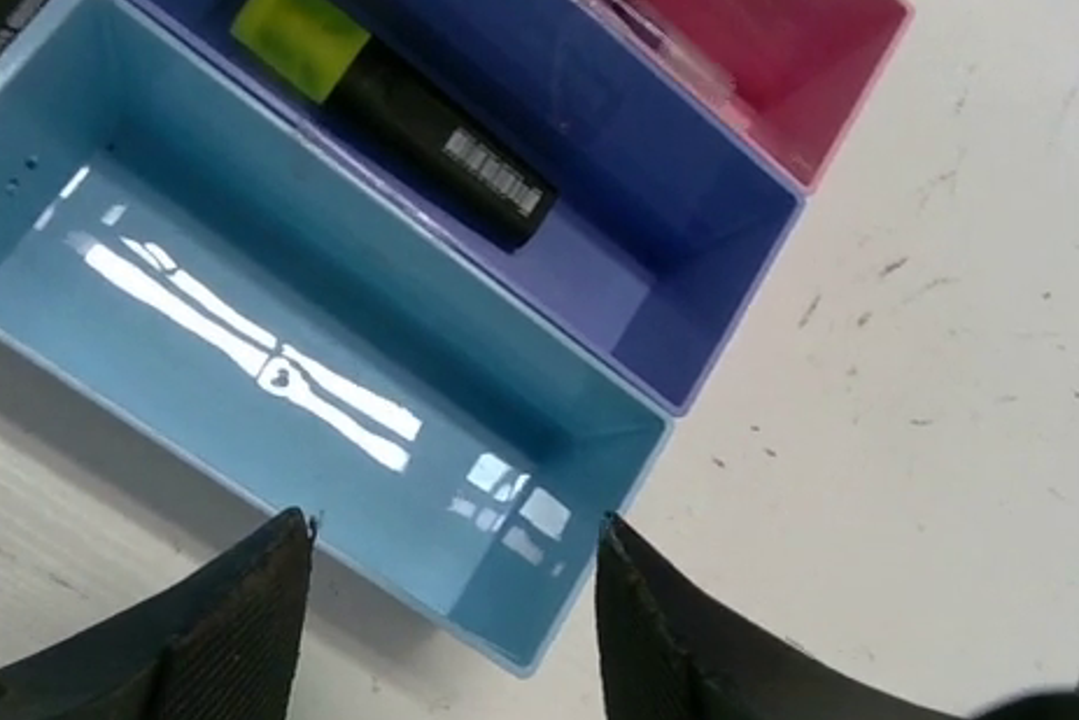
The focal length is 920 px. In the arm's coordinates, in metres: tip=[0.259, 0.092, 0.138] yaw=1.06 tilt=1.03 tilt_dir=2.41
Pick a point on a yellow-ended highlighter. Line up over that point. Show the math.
Yellow-ended highlighter: at (313, 45)
Where the gripper would land: (320, 528)
Error right in the picture ~ -0.009 m
Error up in the picture ~ 0.137 m
Picture right, in the arm's axes = (cos(yaw), sin(yaw)) = (cos(1.06), sin(1.06)) = (0.489, 0.872)
Picture up, in the arm's axes = (-sin(yaw), cos(yaw)) = (-0.872, 0.489)
Move = error right * picture right + error up * picture up = -0.009 * (0.489, 0.872) + 0.137 * (-0.872, 0.489) = (-0.124, 0.059) m
New position = tip + move = (0.259, 0.092) + (-0.124, 0.059) = (0.135, 0.151) m
Distance to move = sqrt((-0.124)**2 + 0.059**2) = 0.137 m
Lined up already (within 0.02 m)? 0.137 >= 0.02, so no
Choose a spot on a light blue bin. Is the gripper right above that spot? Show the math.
Light blue bin: at (110, 208)
Where the gripper would land: (320, 528)
Error right in the picture ~ -0.061 m
Error up in the picture ~ 0.087 m
Picture right, in the arm's axes = (cos(yaw), sin(yaw)) = (cos(1.06), sin(1.06)) = (0.489, 0.872)
Picture up, in the arm's axes = (-sin(yaw), cos(yaw)) = (-0.872, 0.489)
Move = error right * picture right + error up * picture up = -0.061 * (0.489, 0.872) + 0.087 * (-0.872, 0.489) = (-0.106, -0.011) m
New position = tip + move = (0.259, 0.092) + (-0.106, -0.011) = (0.153, 0.081) m
Distance to move = sqrt((-0.106)**2 + (-0.011)**2) = 0.107 m
Lined up (within 0.02 m)? 0.107 >= 0.02, so no
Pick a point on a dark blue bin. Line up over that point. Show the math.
Dark blue bin: at (660, 236)
Where the gripper would land: (320, 528)
Error right in the picture ~ 0.104 m
Error up in the picture ~ 0.094 m
Picture right, in the arm's axes = (cos(yaw), sin(yaw)) = (cos(1.06), sin(1.06)) = (0.489, 0.872)
Picture up, in the arm's axes = (-sin(yaw), cos(yaw)) = (-0.872, 0.489)
Move = error right * picture right + error up * picture up = 0.104 * (0.489, 0.872) + 0.094 * (-0.872, 0.489) = (-0.031, 0.137) m
New position = tip + move = (0.259, 0.092) + (-0.031, 0.137) = (0.228, 0.229) m
Distance to move = sqrt((-0.031)**2 + 0.137**2) = 0.140 m
Lined up already (within 0.02 m)? 0.140 >= 0.02, so no
